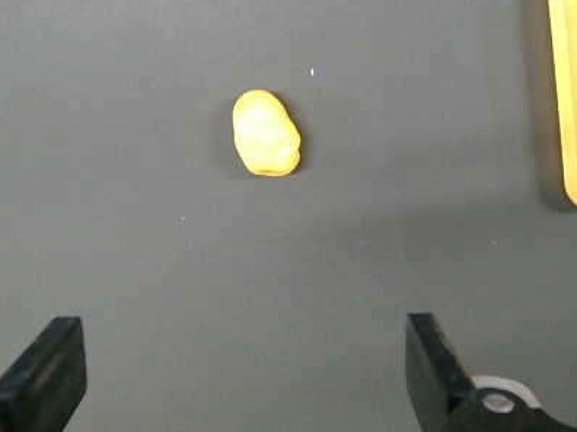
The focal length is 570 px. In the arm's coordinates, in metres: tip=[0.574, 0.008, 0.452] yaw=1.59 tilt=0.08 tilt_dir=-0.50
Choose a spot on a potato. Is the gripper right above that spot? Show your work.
Potato: pixel (267, 136)
Where the gripper would land: (289, 135)
Gap right in the picture: about -0.023 m
Gap up in the picture: about 0.000 m
Picture right, in the arm's axes = (cos(yaw), sin(yaw)) = (cos(1.59), sin(1.59)) = (-0.019, 1.000)
Picture up, in the arm's axes = (-sin(yaw), cos(yaw)) = (-1.000, -0.019)
Move = gap right * picture right + gap up * picture up = -0.023 * (-0.019, 1.000) + 0.000 * (-1.000, -0.019) = (0.000, -0.023) m
Goal = tip + move = (0.574, 0.008) + (0.000, -0.023) = (0.574, -0.015) m
Length of the move = sqrt(0.000^2 + (-0.023)^2) = 0.023 m
Lined up (within 0.02 m)? 0.023 >= 0.02, so no
